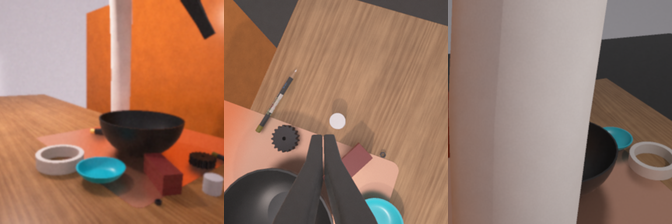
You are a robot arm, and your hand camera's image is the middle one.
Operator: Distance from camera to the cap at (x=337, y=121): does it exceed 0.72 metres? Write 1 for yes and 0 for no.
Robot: 0
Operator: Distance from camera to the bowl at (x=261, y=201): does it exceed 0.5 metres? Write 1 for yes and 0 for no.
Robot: 0
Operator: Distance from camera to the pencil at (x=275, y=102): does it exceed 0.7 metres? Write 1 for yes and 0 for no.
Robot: 0
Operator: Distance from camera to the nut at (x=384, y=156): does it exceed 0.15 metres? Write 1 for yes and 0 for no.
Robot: 1
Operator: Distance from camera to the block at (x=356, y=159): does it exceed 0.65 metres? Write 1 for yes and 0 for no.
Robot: 0
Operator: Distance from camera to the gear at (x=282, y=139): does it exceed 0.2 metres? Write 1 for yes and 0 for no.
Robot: 1
